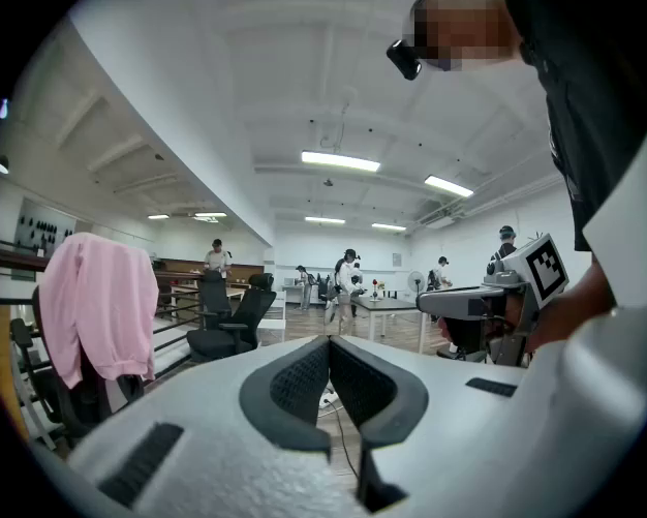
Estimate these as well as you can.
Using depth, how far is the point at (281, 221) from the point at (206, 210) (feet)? Around 9.9 feet, point to point.
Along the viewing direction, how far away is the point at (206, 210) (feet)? Roughly 16.5 feet from the viewpoint.
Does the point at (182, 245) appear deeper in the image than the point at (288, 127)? yes
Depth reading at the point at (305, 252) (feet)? Close to 19.7 feet.
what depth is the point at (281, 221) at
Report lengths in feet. About 19.8 feet from the camera.
